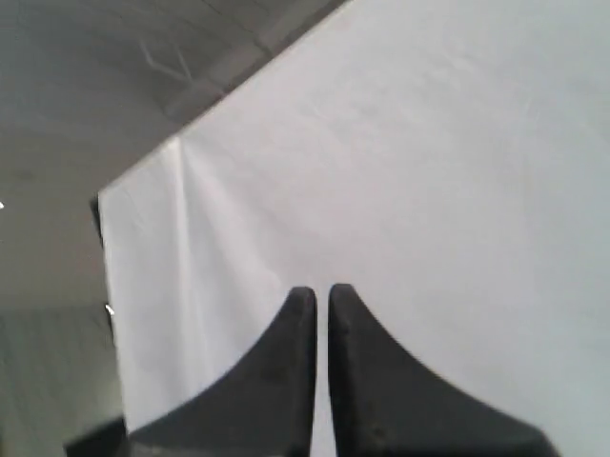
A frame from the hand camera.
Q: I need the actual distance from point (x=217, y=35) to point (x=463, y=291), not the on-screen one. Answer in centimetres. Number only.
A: 140.3
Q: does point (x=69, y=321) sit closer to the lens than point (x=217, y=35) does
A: No
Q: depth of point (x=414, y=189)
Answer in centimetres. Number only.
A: 49.3
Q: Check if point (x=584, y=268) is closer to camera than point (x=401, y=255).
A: Yes
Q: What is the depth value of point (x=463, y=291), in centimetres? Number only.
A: 47.6
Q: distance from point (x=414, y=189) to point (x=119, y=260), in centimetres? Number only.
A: 43.8
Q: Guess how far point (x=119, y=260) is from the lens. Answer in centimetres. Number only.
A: 68.5
